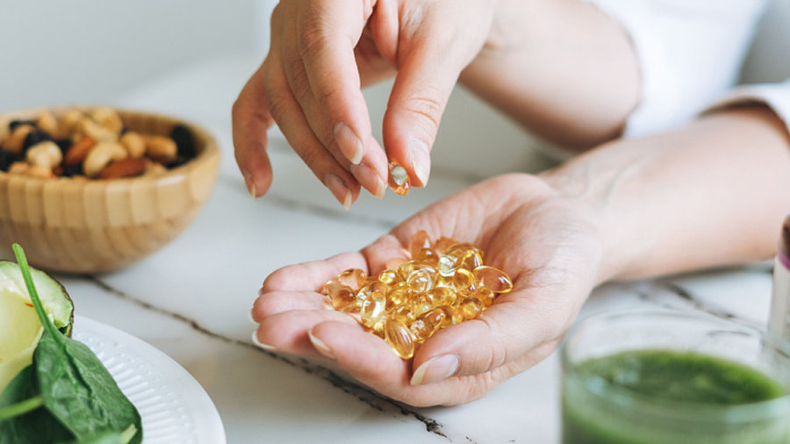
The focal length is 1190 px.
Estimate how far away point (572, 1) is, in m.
0.66
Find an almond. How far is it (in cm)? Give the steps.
Pixel: (124, 168)
Endpoints: (98, 175), (147, 162)
Span in pixels = √((147 - 98)² + (175 - 162)²) = 51 px
Real span ≈ 2.2 cm
Depth = focal length · real span / span in pixels = 1190 · 2.2 / 51 = 51.3 cm
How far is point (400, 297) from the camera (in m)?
0.44
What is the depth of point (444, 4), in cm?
47.7
